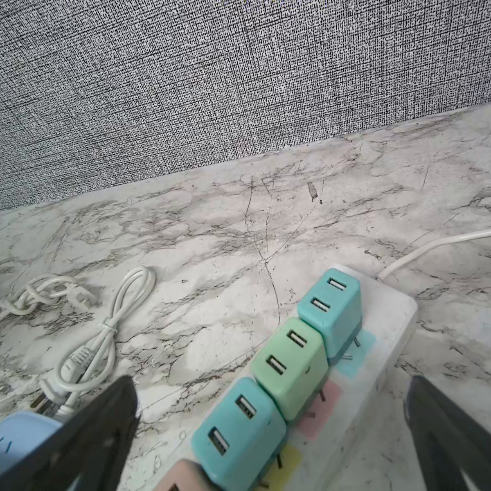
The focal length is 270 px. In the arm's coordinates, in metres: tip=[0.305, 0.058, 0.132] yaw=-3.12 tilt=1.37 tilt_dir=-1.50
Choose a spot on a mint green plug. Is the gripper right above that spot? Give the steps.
Mint green plug: at (289, 365)
Where the gripper would land: (320, 474)
Error right in the picture ≈ -0.005 m
Error up in the picture ≈ 0.035 m
Picture right, in the arm's axes = (cos(yaw), sin(yaw)) = (cos(-3.12), sin(-3.12)) = (-1.000, -0.022)
Picture up, in the arm's axes = (-sin(yaw), cos(yaw)) = (0.022, -1.000)
Move = error right × picture right + error up × picture up = -0.005 × (-1.000, -0.022) + 0.035 × (0.022, -1.000) = (0.006, -0.035) m
Goal = tip + move = (0.305, 0.058) + (0.006, -0.035) = (0.311, 0.023) m
Distance to move = √(0.006² + (-0.035)²) = 0.036 m
Lined up (within 0.02 m)? 0.036 ≥ 0.02, so no
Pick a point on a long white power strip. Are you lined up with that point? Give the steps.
Long white power strip: at (327, 430)
Where the gripper would land: (320, 474)
Error right in the picture ≈ 0.006 m
Error up in the picture ≈ 0.019 m
Picture right, in the arm's axes = (cos(yaw), sin(yaw)) = (cos(-3.12), sin(-3.12)) = (-1.000, -0.022)
Picture up, in the arm's axes = (-sin(yaw), cos(yaw)) = (0.022, -1.000)
Move = error right × picture right + error up × picture up = 0.006 × (-1.000, -0.022) + 0.019 × (0.022, -1.000) = (-0.006, -0.019) m
Goal = tip + move = (0.305, 0.058) + (-0.006, -0.019) = (0.299, 0.039) m
Distance to move = √((-0.006)² + (-0.019)²) = 0.01992 m
Lined up (within 0.02 m)? 0.01992 < 0.02, so yes
